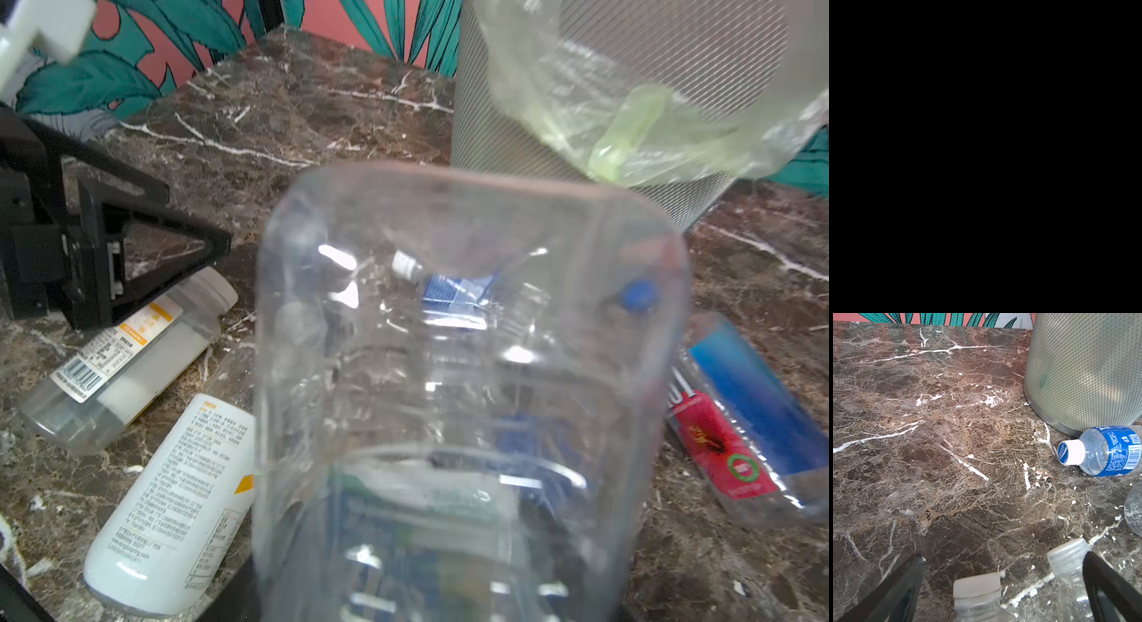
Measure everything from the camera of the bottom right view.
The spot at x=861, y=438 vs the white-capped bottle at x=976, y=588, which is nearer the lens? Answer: the white-capped bottle at x=976, y=588
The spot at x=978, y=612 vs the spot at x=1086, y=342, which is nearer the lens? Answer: the spot at x=978, y=612
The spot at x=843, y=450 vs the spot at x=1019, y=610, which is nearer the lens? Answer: the spot at x=1019, y=610
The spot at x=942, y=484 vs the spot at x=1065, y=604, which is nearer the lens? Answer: the spot at x=1065, y=604
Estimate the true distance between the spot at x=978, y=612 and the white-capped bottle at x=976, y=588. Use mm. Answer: around 14 mm
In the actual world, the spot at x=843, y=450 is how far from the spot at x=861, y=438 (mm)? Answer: around 24 mm
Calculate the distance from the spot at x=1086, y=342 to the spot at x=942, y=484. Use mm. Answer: around 227 mm
